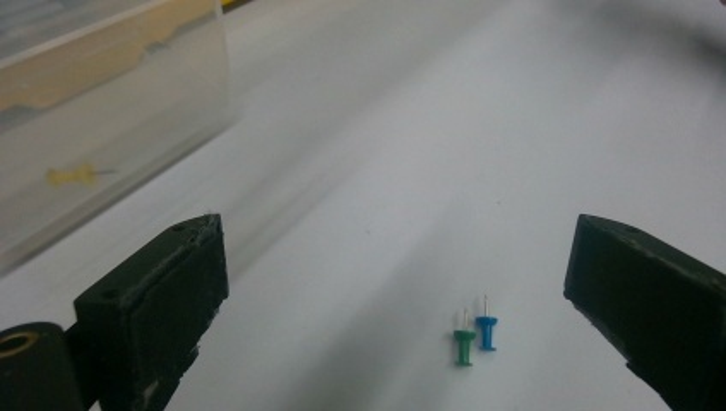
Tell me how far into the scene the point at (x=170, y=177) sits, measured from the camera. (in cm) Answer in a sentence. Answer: The point at (x=170, y=177) appears at a camera distance of 17.4 centimetres.
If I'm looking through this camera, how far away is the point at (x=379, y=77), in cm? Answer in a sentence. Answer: The distance between the lens and the point at (x=379, y=77) is 23.2 centimetres.
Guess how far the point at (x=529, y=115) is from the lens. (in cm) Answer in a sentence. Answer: In this image, the depth of the point at (x=529, y=115) is roughly 23.6 centimetres.
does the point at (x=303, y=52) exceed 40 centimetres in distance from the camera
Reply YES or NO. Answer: NO
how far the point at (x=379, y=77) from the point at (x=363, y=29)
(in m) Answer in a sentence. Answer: From the point at (x=379, y=77) to the point at (x=363, y=29) it is 0.048 metres.
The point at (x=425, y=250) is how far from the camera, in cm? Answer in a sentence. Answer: The point at (x=425, y=250) appears at a camera distance of 17.4 centimetres.
